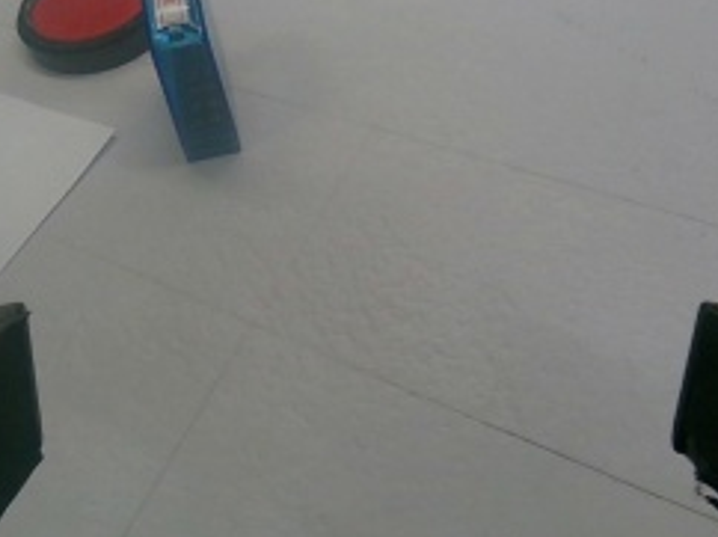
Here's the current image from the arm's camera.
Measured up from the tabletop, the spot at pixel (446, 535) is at 0 cm.
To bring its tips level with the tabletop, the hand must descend 8 cm.
